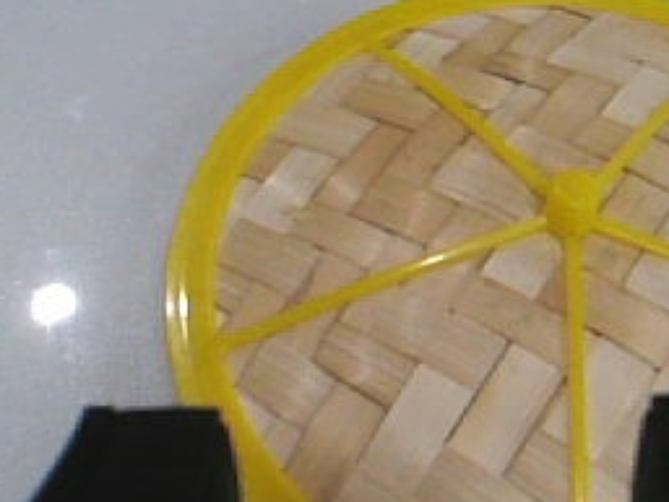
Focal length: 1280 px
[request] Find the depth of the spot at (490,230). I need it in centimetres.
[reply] approx. 33.4 centimetres
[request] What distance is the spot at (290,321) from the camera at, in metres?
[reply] approx. 0.333 metres
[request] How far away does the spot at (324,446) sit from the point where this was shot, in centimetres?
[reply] approx. 31.5 centimetres
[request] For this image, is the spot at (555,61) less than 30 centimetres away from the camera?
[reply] no
